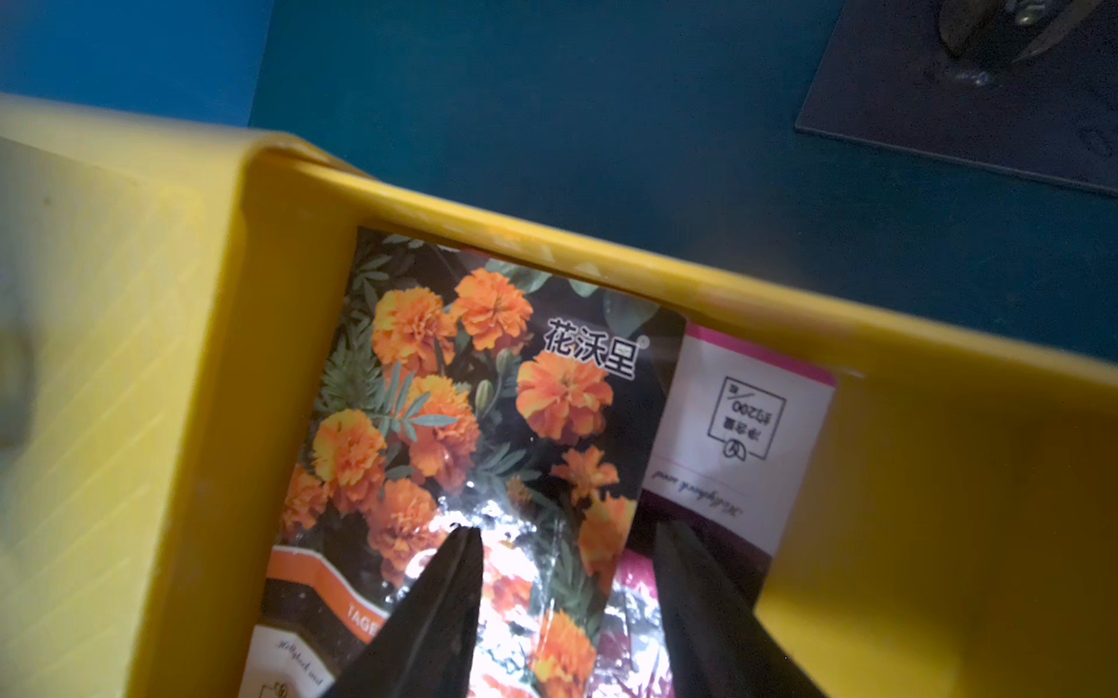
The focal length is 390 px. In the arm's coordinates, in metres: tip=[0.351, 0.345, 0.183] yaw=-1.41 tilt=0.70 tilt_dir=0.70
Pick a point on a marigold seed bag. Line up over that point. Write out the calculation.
Marigold seed bag: pixel (460, 393)
Going straight down, the gripper lands at: (581, 557)
Gap right in the picture ≈ -0.030 m
Gap up in the picture ≈ 0.037 m
Picture right, in the arm's axes = (cos(yaw), sin(yaw)) = (cos(-1.41), sin(-1.41)) = (0.160, -0.987)
Picture up, in the arm's axes = (-sin(yaw), cos(yaw)) = (0.987, 0.160)
Move = gap right · picture right + gap up · picture up = -0.030 · (0.160, -0.987) + 0.037 · (0.987, 0.160) = (0.032, 0.036) m
Target = tip + move = (0.351, 0.345) + (0.032, 0.036) = (0.383, 0.381) m
Distance to move = √(0.032² + 0.036²) = 0.048 m
Lined up before the move (within 0.02 m)? 0.048 ≥ 0.02, so no
